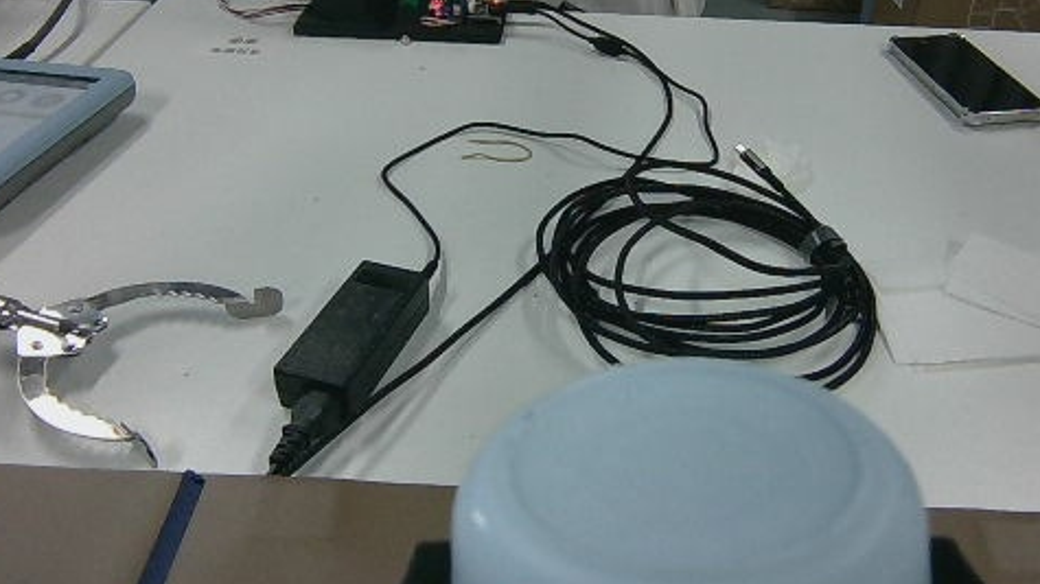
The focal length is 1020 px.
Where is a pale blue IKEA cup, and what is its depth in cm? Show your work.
Position in the image: (692, 543)
Endpoints: (452, 553), (929, 553)
Span in pixels = 929 - 452 = 477 px
Actual span ≈ 5.6 cm
Distance from the camera = focal length * actual span / span in pixels = 1020 * 5.6 / 477 = 12.0 cm
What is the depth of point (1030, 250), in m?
0.717
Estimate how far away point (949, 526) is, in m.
0.421
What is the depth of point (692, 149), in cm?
82.1
